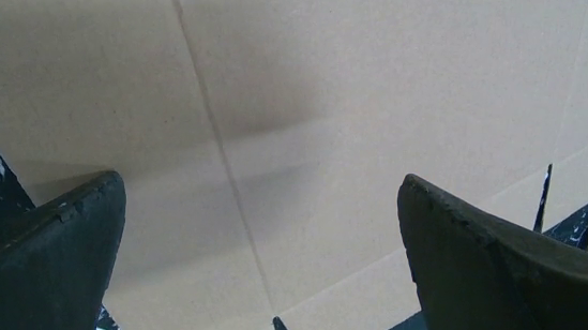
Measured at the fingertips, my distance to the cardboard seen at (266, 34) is 4.5 centimetres.
